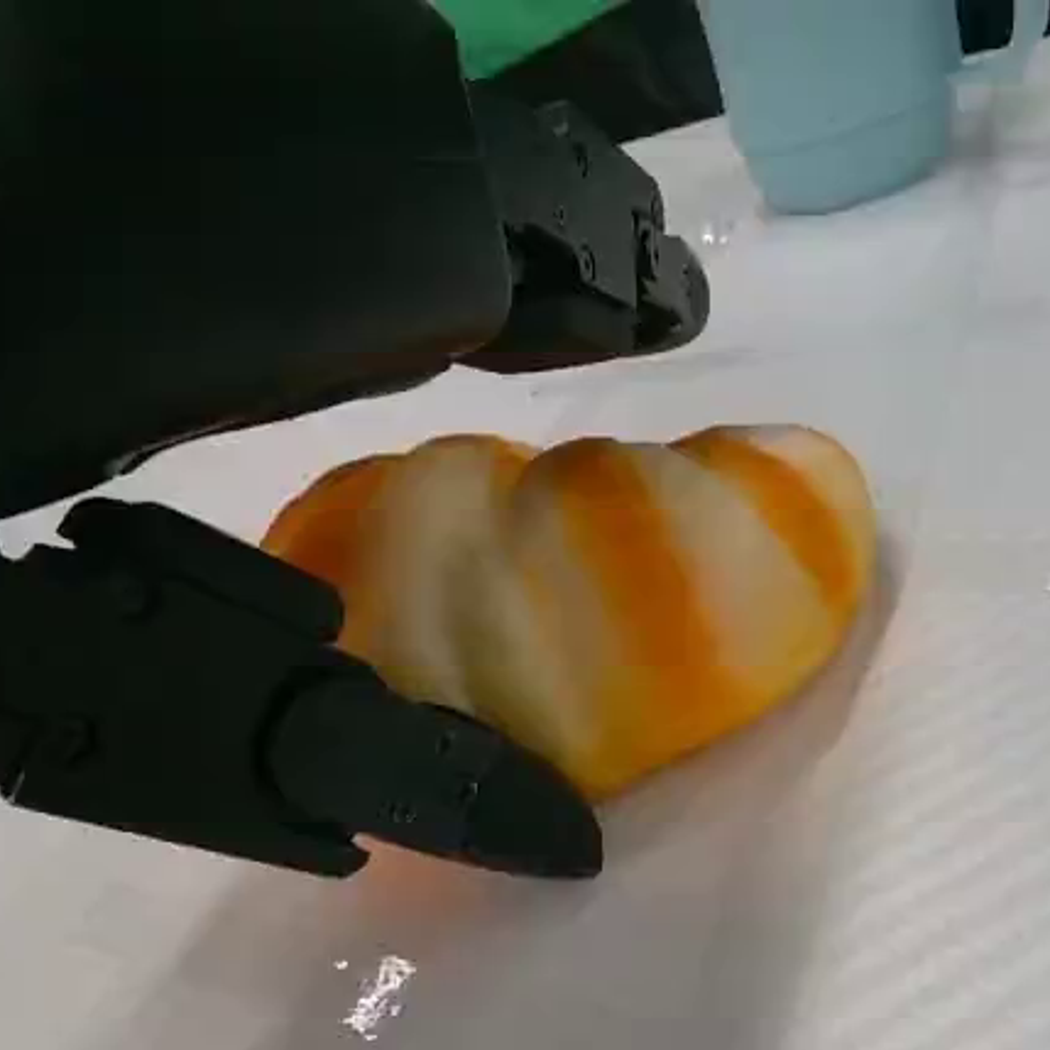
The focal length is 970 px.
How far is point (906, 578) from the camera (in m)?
0.162
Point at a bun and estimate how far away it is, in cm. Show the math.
Position in the image: (613, 591)
Edge pixels: (567, 443), (577, 788)
Size in the image = √((577 - 567)² + (788 - 443)²) = 345 px
Physical size ≈ 5.0 cm
Depth = focal length × physical size / size in the image = 970 × 5.0 / 345 = 14.1 cm
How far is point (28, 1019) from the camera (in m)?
0.154
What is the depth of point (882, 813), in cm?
12.6
